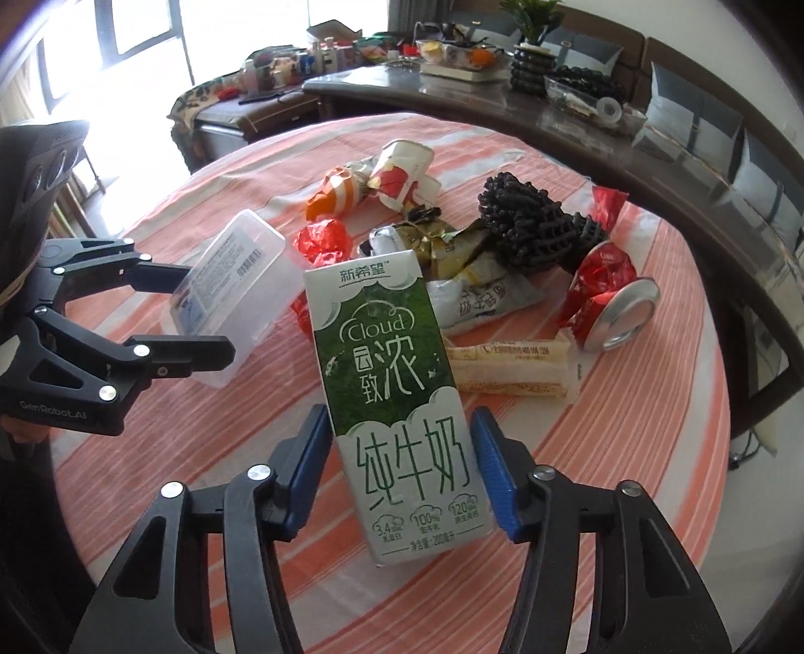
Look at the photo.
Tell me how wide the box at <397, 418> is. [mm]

45 millimetres

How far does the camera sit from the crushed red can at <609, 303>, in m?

0.138 metres

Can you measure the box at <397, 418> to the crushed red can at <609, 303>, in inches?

5.0 inches

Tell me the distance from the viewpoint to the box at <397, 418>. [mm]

104 millimetres

